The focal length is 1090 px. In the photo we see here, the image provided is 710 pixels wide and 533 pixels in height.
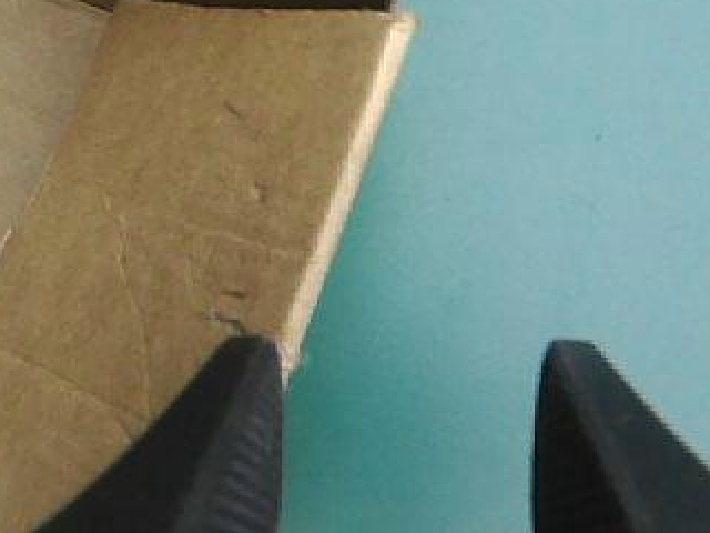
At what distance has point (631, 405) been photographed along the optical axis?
0.104 meters

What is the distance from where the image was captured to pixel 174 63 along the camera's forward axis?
25.0cm

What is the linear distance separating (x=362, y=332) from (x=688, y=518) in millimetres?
204

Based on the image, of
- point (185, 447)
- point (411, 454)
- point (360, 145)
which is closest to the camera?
point (185, 447)

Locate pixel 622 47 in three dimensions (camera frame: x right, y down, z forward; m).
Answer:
(0.073, -0.059, 0.291)

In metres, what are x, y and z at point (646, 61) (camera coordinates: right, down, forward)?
(0.079, -0.055, 0.291)

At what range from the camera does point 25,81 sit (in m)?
0.288

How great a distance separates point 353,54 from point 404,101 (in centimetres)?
9.3

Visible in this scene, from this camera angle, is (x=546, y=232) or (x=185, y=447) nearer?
(x=185, y=447)

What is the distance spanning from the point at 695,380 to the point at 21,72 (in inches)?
7.61

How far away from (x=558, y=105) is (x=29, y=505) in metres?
0.161

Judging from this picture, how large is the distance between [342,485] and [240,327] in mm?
101

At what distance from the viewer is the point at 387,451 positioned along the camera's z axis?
11.27 inches

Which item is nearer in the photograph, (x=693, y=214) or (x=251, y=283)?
(x=251, y=283)

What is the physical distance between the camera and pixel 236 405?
103 mm

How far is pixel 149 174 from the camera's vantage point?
0.789 feet

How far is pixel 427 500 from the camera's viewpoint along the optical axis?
11.25 inches

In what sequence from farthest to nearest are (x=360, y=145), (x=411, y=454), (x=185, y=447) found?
1. (x=411, y=454)
2. (x=360, y=145)
3. (x=185, y=447)

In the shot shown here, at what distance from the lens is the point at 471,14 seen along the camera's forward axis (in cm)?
29.2

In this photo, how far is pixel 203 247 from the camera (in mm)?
214

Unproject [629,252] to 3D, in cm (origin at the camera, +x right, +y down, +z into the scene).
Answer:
(7.2, -0.4, 28.9)

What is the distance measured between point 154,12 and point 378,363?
0.346 ft

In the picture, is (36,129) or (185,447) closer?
(185,447)
